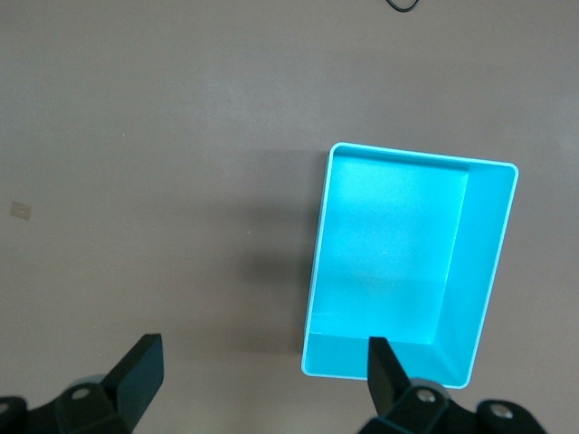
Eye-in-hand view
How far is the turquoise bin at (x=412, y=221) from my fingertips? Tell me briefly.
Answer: The turquoise bin at (x=412, y=221) lies roughly 435 mm from the fingertips.
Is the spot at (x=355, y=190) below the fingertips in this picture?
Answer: No.
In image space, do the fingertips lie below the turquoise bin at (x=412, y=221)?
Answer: Yes.
